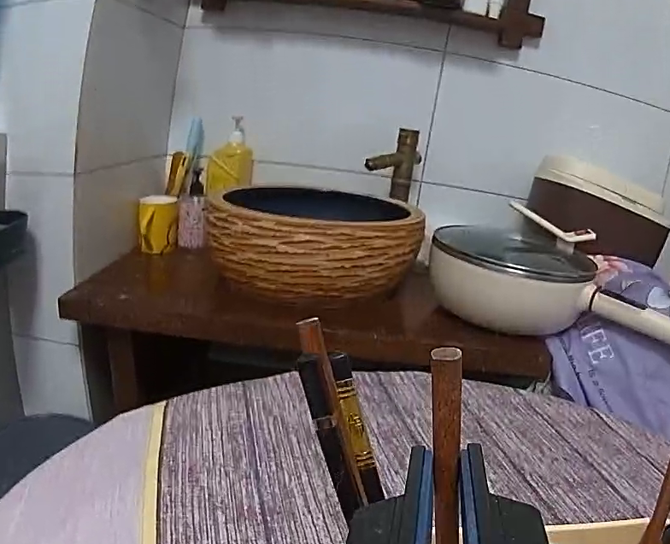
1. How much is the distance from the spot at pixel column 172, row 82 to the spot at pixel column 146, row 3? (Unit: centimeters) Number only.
24.3
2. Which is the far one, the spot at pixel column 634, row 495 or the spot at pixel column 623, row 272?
spot at pixel column 623, row 272
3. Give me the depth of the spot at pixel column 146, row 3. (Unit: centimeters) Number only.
88.3
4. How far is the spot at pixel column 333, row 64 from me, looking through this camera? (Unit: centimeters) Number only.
109.9
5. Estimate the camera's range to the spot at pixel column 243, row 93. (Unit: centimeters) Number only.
113.0
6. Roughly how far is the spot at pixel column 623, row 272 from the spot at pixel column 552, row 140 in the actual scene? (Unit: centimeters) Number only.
41.0
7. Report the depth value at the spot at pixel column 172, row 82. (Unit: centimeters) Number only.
111.1
